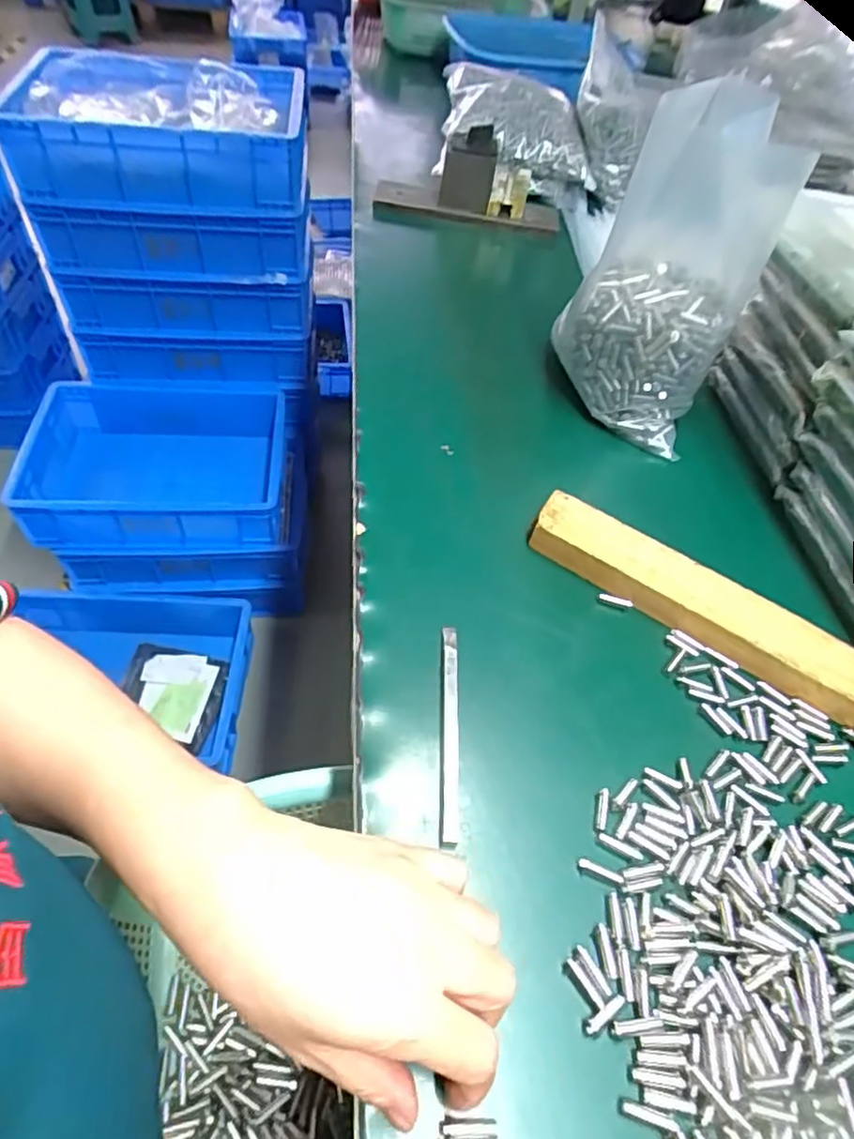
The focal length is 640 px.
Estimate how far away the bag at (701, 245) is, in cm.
47.2
